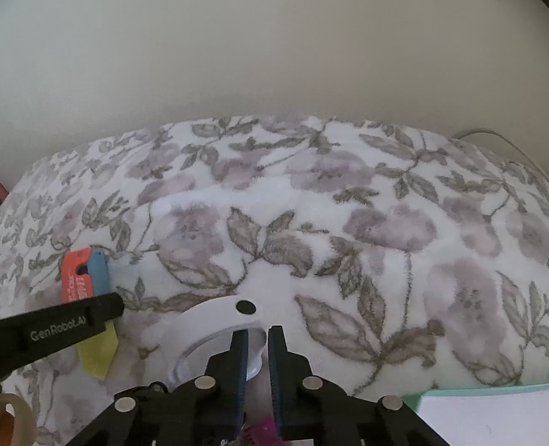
Operator: Has the spot at [276, 79] got more than 70cm of space between it and the camera?
[A] No
[B] Yes
Robot: A
Operator: Estimate the camera's range to the spot at [187, 301].
[A] 16.1cm
[B] 8.1cm
Robot: A
Operator: What's the z-distance of the spot at [437, 83] from the camera?
[A] 48.1cm
[B] 11.0cm
[C] 100.6cm
[D] 23.0cm
Robot: D
Operator: What's the z-distance of the spot at [279, 62] from the camera?
[A] 38.8cm
[B] 27.6cm
Robot: B
Operator: Please determine how far apart the spot at [457, 182] and the spot at [437, 83] are.
[A] 22.2cm
[B] 13.4cm
Robot: B
Operator: What is the depth value of the spot at [457, 182]?
[A] 55.7cm
[B] 27.9cm
[C] 39.4cm
[D] 19.7cm
Robot: D
